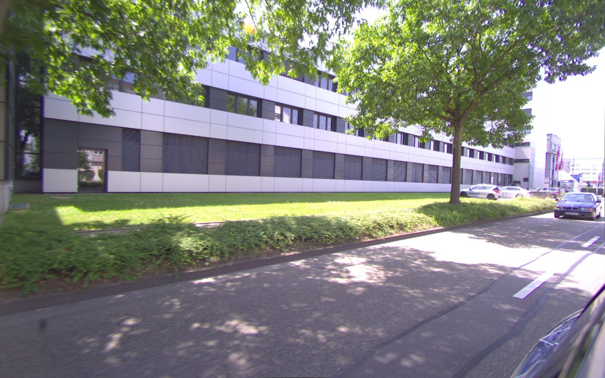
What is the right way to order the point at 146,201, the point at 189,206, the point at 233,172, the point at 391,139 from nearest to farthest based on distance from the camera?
the point at 189,206, the point at 146,201, the point at 233,172, the point at 391,139

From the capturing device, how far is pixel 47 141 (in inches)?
569

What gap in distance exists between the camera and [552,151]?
71736 millimetres

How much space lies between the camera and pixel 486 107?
1345 cm

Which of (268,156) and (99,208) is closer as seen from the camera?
(99,208)

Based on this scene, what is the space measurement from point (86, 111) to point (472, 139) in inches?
736

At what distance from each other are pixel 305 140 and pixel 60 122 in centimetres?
1547

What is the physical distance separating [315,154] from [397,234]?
17.6m

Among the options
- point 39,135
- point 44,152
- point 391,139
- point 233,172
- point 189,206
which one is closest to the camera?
point 189,206

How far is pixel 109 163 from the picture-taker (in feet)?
52.9

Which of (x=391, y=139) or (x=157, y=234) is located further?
(x=391, y=139)

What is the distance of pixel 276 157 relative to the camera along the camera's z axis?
2330 centimetres

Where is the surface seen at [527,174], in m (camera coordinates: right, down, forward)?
(46.28, -2.06, 63.11)

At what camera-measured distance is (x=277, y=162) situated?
76.8 ft

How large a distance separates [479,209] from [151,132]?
16762mm

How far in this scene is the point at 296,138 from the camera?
79.1 ft

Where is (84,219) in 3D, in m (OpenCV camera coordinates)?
(-6.01, 0.92, 8.80)

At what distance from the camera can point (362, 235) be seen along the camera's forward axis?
8.02 meters

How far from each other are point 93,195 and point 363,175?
22.2 metres

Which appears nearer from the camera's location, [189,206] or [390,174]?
[189,206]

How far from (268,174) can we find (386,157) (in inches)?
584

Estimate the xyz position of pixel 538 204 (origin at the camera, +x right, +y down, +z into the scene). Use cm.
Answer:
(1444, 111, 1885)

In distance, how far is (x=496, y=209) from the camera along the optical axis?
576 inches
